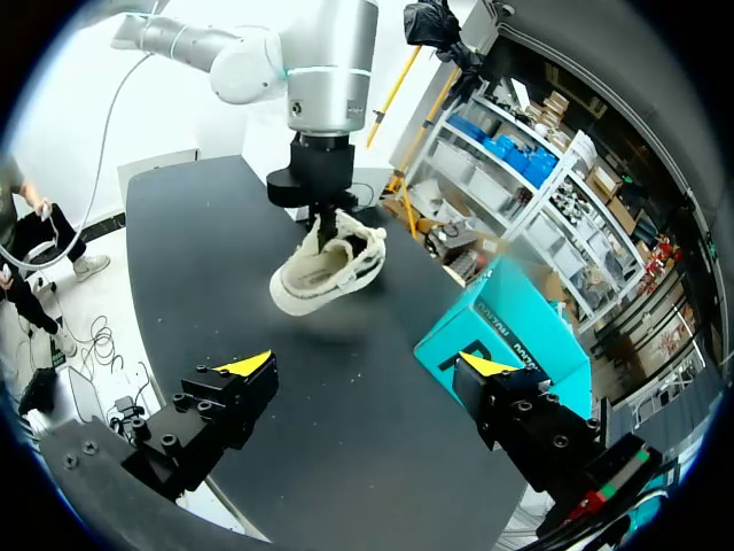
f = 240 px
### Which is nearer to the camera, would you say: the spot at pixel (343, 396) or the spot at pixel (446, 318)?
The spot at pixel (343, 396)

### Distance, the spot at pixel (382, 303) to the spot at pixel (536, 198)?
1992 mm

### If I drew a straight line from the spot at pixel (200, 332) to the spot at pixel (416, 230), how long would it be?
2211 mm

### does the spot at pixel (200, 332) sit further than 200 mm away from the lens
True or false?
True

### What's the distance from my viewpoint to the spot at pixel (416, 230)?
2308 mm

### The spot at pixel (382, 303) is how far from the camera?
474 mm

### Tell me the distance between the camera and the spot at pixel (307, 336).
362 mm

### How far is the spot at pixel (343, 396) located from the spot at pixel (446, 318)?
227 mm

